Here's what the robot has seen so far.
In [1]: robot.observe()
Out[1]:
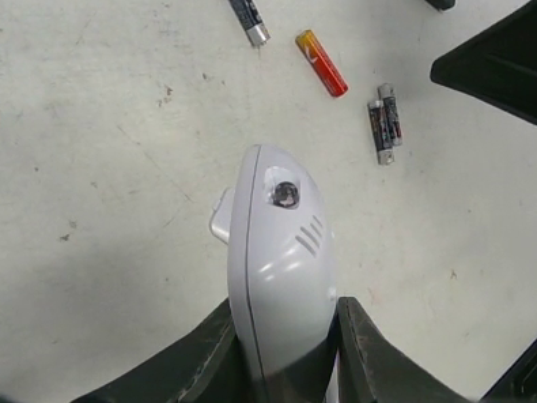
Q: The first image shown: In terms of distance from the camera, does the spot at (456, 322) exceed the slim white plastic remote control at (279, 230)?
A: yes
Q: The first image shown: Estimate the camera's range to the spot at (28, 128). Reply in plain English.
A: The camera is 21.8 centimetres from the spot at (28, 128).
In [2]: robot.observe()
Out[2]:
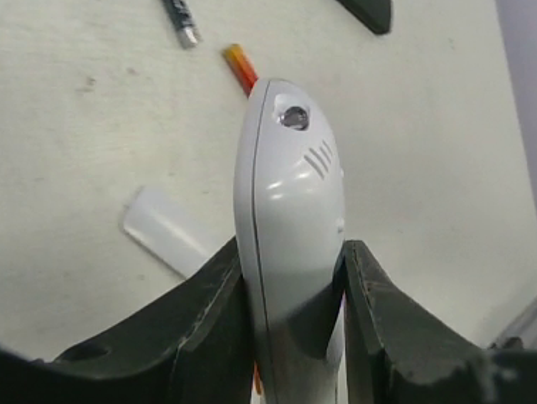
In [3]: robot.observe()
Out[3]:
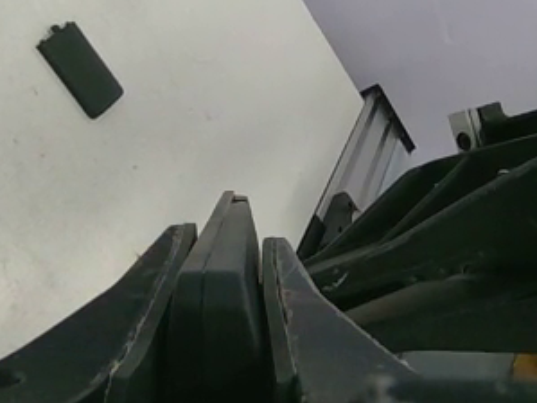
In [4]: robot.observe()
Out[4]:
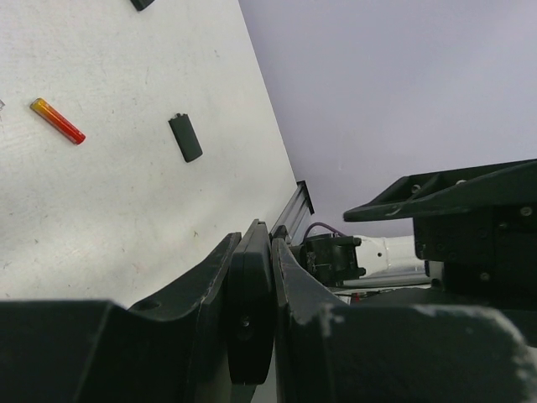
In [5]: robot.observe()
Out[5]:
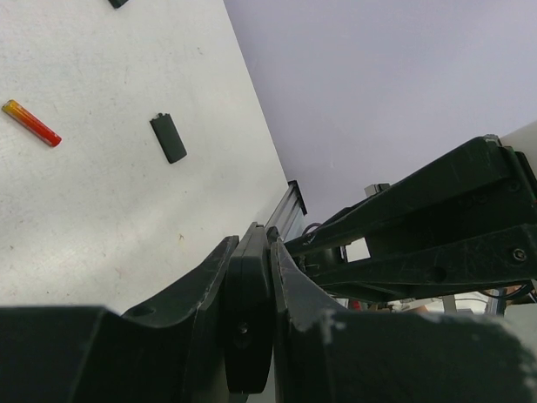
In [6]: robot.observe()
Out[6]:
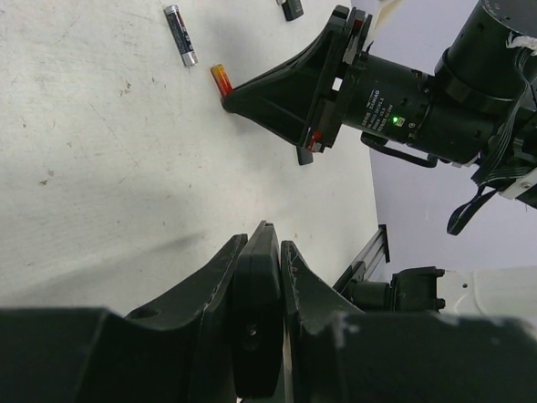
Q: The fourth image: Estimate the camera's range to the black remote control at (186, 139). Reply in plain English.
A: 41.4 centimetres, roughly.
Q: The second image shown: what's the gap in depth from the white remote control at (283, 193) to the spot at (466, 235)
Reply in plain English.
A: Close to 44.7 centimetres.
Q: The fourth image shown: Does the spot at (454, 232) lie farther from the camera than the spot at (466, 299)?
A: yes
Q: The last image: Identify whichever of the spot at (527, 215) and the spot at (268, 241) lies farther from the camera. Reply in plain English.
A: The spot at (527, 215) sits farther back.
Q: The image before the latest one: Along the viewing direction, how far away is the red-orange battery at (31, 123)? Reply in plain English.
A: About 26.0 centimetres from the camera.
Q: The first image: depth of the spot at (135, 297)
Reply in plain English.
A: I'd say 23.5 centimetres.
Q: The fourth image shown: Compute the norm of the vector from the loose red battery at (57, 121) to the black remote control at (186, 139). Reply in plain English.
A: ~16.9 centimetres
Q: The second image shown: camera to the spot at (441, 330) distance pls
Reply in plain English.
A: The depth is 8.4 centimetres.
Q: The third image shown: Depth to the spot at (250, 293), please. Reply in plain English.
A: It's 10.6 centimetres away.
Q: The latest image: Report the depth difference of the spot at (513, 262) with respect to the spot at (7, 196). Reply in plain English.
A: The gap is 55.3 centimetres.
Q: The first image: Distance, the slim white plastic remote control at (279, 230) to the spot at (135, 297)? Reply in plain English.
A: 15.0 centimetres
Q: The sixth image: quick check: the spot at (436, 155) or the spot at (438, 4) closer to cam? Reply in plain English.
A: The spot at (436, 155) is closest.
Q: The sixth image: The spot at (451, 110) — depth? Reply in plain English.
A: 25.5 centimetres, roughly.
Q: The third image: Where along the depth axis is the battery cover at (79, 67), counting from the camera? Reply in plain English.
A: Looks like 43.0 centimetres.
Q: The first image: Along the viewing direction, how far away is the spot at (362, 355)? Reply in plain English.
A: Around 9.4 centimetres.
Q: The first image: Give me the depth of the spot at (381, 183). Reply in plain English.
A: I'd estimate 35.9 centimetres.
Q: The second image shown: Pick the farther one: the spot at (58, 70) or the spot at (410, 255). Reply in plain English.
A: I'd go with the spot at (410, 255).
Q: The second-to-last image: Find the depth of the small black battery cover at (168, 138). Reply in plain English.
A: I'd estimate 41.4 centimetres.
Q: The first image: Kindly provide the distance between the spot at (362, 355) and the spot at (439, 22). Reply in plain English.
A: I get 40.4 centimetres.
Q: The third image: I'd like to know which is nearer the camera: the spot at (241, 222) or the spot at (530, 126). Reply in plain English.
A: The nearer one is the spot at (241, 222).
